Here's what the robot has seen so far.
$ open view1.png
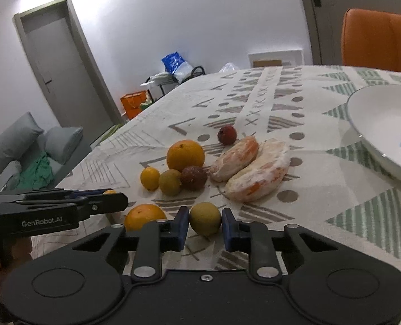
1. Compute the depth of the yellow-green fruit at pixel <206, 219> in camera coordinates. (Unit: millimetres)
Roughly 139 mm.
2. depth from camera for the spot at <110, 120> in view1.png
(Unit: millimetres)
Looks like 2717 mm.
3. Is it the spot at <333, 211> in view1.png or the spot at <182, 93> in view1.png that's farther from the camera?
The spot at <182, 93> in view1.png, it's more distant.
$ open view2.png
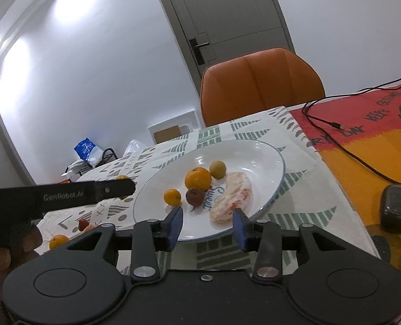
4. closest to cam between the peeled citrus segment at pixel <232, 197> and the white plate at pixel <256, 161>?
The closer one is the peeled citrus segment.
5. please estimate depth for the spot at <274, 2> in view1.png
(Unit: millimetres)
I'd say 1165 mm.
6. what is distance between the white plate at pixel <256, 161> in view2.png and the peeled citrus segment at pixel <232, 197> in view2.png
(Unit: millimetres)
Roughly 79 mm in a straight line.
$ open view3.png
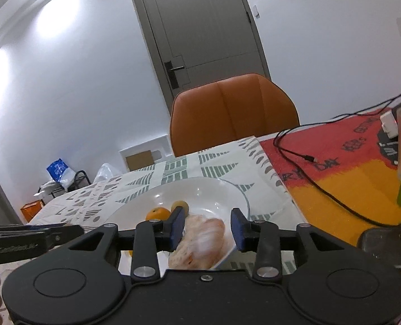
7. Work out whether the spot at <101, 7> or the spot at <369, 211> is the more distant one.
The spot at <101, 7>, I'd say.
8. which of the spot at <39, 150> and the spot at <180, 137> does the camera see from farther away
It's the spot at <39, 150>.
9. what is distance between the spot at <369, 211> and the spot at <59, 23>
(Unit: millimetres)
Straight line: 2342 mm.
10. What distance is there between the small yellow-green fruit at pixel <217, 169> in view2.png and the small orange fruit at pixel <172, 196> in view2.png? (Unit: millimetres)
Roughly 77 mm.
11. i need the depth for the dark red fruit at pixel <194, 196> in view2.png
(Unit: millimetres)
Depth: 271 mm.
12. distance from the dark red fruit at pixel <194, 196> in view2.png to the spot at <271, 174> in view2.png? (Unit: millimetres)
Looks like 102 mm.
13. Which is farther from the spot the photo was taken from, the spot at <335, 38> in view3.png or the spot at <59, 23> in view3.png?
The spot at <59, 23> in view3.png, by depth.
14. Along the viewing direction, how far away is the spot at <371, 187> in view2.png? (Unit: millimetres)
190 mm from the camera.
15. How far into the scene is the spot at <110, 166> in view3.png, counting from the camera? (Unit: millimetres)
The spot at <110, 166> in view3.png sits about 1720 mm away.
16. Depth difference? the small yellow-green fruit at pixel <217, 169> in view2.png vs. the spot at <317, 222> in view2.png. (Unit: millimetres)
It's 126 mm farther away.
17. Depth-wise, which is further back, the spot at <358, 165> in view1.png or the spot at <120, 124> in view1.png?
The spot at <120, 124> in view1.png, it's more distant.
